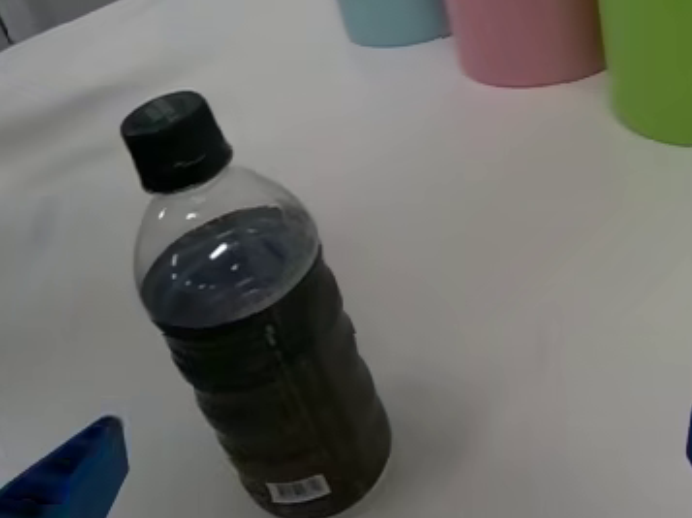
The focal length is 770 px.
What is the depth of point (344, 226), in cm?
50.0
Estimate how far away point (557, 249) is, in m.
0.435
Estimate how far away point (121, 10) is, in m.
1.037
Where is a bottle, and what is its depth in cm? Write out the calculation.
Position in the image: (256, 317)
Edge pixels: (169, 344), (327, 265)
Apparent span = √((327 − 169)² + (344 − 265)²) = 177 px
Actual span ≈ 6.2 cm
Depth = focal length × actual span ÷ apparent span = 770 × 6.2 ÷ 177 = 27.0 cm
